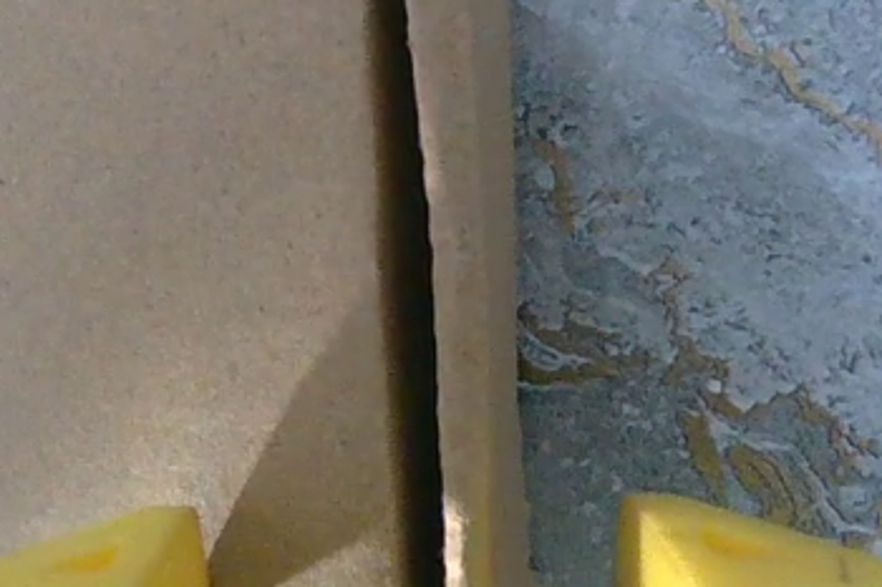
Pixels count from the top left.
Shift the hand to face the box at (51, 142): how much over and up or down (millimetres)? Number only. Use signs: + is right and up.

[-37, +32]

